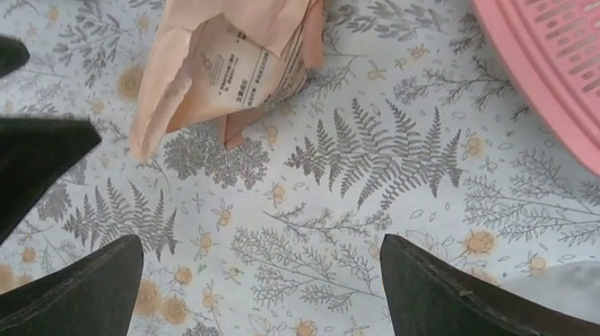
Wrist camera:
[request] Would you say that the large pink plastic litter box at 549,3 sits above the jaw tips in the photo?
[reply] Yes
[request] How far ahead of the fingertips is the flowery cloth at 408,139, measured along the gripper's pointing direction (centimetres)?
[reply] About 20.5 centimetres
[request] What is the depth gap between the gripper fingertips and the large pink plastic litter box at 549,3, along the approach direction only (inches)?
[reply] About 7.4 inches
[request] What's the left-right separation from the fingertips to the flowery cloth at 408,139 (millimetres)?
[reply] 127 millimetres to the right
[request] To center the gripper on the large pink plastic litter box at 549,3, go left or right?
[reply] Right
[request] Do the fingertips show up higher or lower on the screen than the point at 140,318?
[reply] Higher
